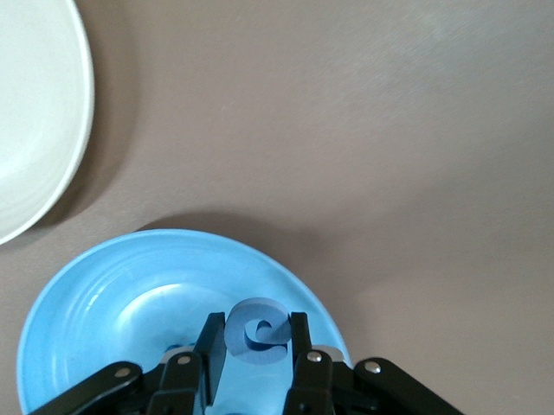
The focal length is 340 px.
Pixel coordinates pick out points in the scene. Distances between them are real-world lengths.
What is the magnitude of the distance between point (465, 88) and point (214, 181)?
0.151 metres

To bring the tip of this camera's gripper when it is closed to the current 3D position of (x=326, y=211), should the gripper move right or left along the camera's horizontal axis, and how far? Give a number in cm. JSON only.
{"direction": "right", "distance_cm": 3.9}

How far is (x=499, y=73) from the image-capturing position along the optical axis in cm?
18.0

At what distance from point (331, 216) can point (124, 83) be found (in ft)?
0.475

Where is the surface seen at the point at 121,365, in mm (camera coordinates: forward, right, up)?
(109, -52, -52)

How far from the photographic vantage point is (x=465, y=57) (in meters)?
0.180

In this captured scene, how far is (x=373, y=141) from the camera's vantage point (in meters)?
0.190

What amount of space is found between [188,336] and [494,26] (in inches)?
9.88

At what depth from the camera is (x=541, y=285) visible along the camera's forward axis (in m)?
0.196

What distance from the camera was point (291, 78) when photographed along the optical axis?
18.9 cm

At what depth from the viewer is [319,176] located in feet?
0.642

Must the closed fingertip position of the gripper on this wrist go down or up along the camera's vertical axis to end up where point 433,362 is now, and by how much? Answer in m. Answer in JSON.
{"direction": "down", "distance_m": 0.037}

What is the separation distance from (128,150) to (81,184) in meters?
0.038

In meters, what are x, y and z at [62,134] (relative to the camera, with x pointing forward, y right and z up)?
(0.196, -0.128, 0.044)

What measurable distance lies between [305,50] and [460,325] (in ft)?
0.614

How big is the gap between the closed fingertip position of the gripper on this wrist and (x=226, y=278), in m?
0.048

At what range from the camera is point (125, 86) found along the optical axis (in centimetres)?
19.6

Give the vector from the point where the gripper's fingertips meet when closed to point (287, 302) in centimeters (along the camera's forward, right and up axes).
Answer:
(3.5, 1.6, 0.4)

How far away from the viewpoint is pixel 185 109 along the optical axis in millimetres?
195

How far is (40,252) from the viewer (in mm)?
215

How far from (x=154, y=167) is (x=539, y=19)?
22.6 centimetres

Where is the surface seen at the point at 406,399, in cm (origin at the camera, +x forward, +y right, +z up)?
(9.2, 3.5, -5.3)

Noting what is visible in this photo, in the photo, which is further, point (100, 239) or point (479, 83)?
point (100, 239)
